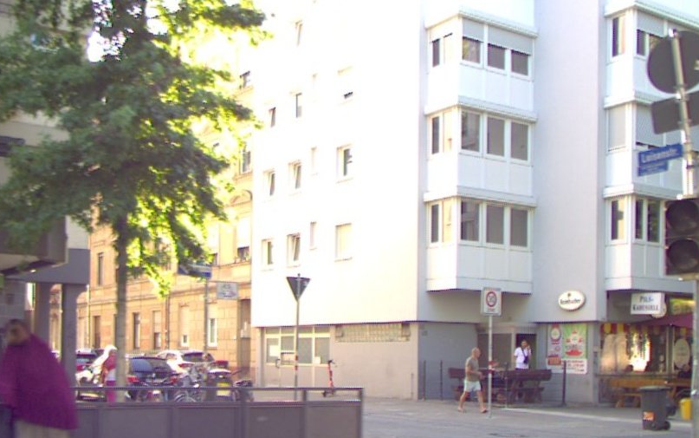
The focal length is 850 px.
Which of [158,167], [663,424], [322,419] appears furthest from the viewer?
[663,424]

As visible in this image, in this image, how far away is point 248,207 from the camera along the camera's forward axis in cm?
3559

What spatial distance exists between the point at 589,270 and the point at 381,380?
7.17 m

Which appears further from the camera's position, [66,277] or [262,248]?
[262,248]

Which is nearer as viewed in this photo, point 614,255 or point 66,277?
point 66,277

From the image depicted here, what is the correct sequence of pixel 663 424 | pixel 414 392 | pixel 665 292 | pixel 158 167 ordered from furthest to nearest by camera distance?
pixel 665 292, pixel 414 392, pixel 663 424, pixel 158 167

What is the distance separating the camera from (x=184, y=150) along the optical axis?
12302 mm

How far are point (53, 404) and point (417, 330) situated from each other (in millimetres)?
22174

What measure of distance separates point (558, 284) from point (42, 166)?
64.7ft

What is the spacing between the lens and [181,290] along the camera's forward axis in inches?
1564

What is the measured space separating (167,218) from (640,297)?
709 inches

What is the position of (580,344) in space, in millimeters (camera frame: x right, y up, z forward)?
(7036, -3787, 27494)

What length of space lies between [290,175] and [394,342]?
28.3 feet

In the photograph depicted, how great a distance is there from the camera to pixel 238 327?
36.2 metres

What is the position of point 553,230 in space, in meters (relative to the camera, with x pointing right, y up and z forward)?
(6.32, -0.42, 28.51)

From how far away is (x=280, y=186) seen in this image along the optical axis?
33.8 metres

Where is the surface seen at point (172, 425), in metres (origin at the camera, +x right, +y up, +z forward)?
(-1.55, -1.72, 7.23)

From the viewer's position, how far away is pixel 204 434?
7.44 meters

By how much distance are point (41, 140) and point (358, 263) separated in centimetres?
1951

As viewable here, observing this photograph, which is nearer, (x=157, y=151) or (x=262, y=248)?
(x=157, y=151)

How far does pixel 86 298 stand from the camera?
48.7m

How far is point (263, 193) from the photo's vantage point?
34563 mm

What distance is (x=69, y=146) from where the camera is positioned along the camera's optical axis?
11409 millimetres
